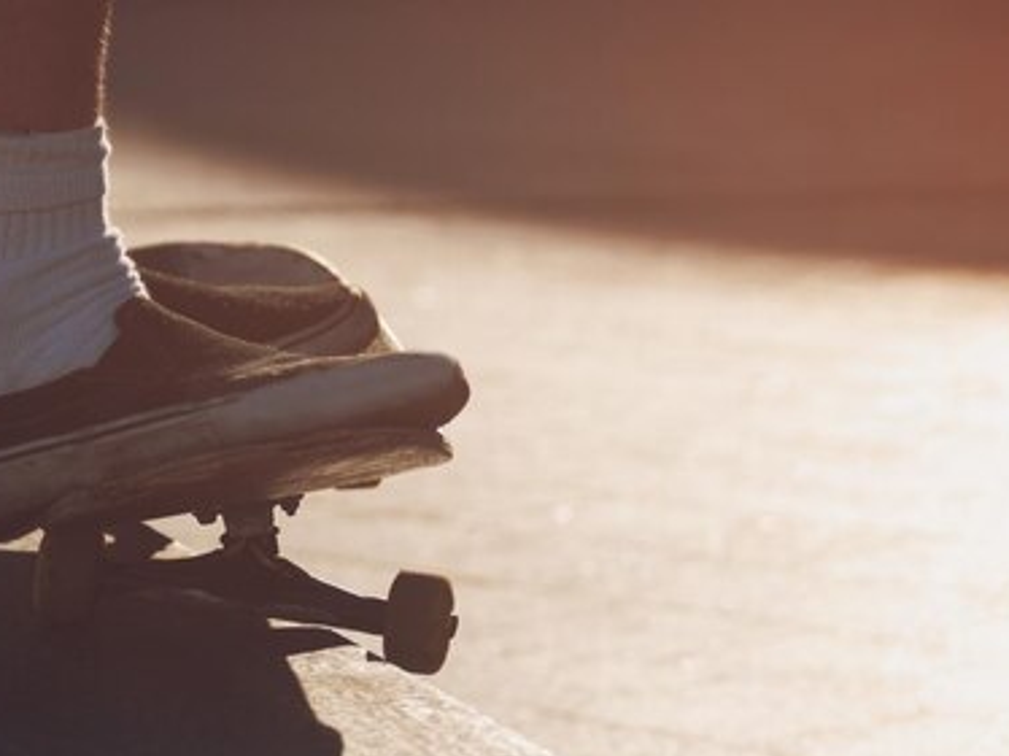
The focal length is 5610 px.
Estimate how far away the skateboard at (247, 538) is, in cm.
263.5
